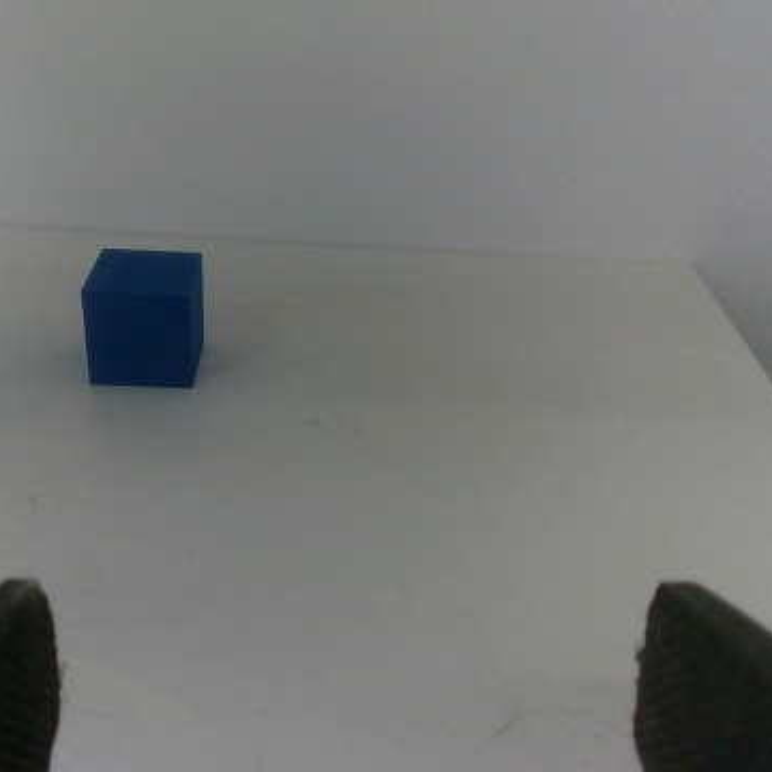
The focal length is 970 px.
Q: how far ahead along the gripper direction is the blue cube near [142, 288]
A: About 0.336 metres, forward only.
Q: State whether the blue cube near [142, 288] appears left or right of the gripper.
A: From what I can see, left.
